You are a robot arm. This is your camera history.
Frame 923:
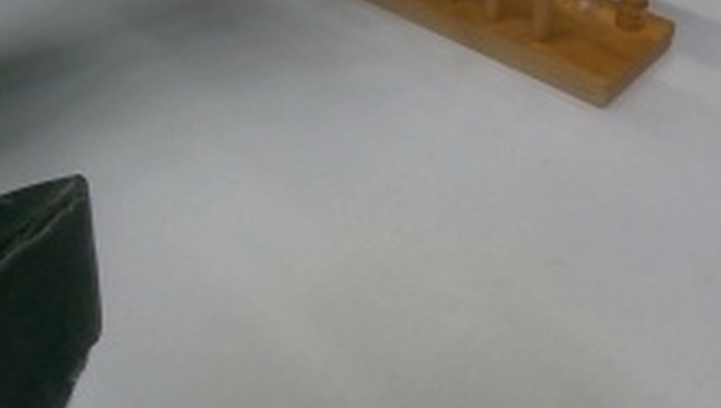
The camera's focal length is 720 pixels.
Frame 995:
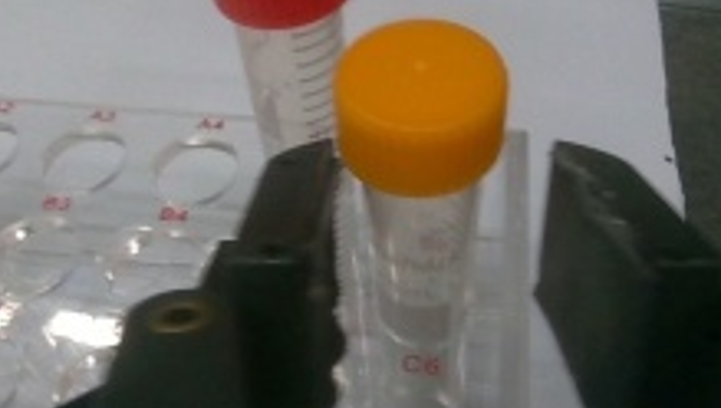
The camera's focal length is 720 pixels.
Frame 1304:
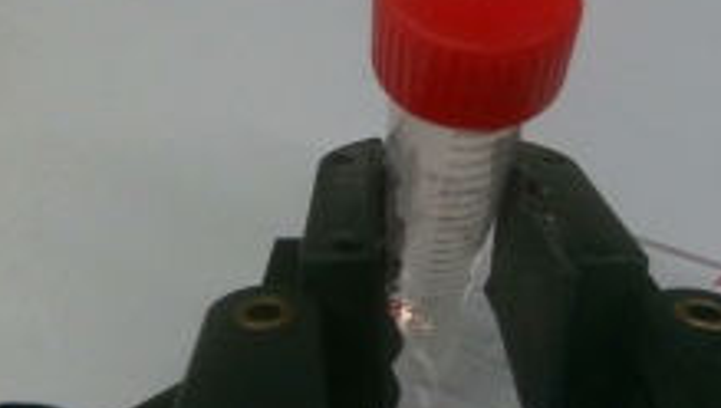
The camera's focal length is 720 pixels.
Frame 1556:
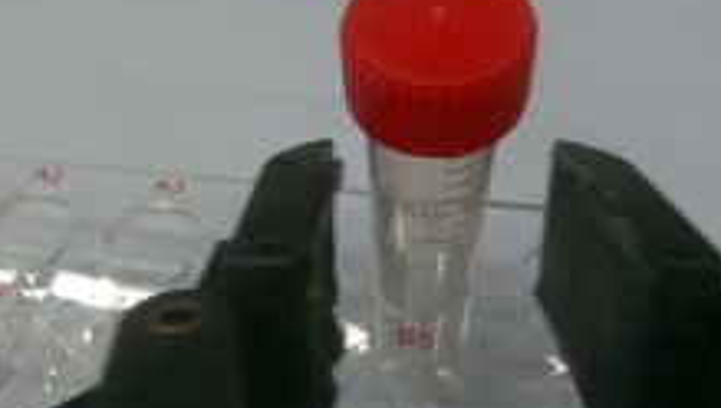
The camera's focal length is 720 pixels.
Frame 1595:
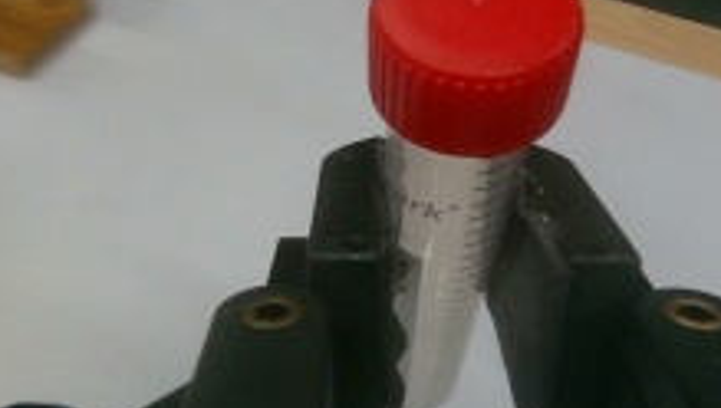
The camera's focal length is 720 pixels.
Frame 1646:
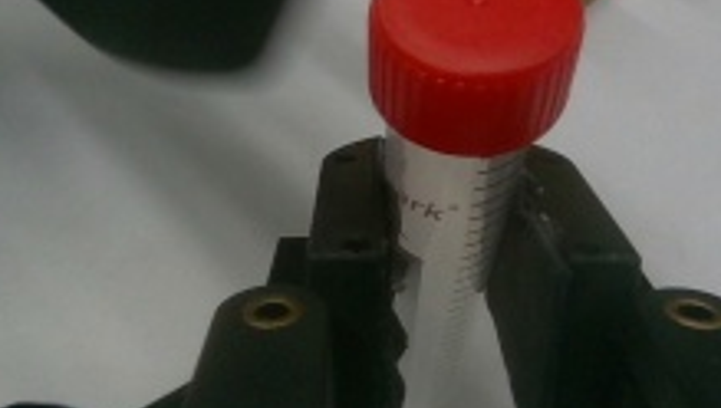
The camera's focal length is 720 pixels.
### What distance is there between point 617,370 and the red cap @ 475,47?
1.5 inches.

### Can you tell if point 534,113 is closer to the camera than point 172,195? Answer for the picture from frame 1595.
Yes.

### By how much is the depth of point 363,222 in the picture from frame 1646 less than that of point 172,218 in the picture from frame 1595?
9.7 inches.

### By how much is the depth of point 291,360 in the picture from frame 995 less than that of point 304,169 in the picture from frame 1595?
11.0 inches.

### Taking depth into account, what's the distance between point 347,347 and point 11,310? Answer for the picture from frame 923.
7.6 inches.

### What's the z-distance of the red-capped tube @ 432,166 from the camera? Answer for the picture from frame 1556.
3.1 inches.

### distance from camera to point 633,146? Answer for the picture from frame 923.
12.5 inches.

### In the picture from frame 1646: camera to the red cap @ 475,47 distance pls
2.6 inches.

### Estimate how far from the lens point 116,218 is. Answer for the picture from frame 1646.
9.5 inches.

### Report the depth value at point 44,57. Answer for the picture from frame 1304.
9.1 inches.

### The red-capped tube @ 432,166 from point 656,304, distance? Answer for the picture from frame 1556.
1.1 inches.

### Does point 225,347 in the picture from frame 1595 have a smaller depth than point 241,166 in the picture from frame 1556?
Yes.

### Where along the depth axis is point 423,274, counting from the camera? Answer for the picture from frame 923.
10.9 inches.

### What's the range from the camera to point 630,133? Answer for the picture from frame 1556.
8.9 inches.

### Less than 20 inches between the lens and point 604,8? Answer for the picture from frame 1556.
Yes.

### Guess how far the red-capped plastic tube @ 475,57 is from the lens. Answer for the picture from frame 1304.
2.1 inches.

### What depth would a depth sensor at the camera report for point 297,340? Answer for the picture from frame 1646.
2.6 inches.

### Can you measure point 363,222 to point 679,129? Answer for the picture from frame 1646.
9.2 inches.

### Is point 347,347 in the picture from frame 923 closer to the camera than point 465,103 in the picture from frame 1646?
No.

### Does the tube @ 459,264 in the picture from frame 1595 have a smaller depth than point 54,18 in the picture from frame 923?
Yes.

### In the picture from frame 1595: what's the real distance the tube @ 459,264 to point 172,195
10.5 inches.

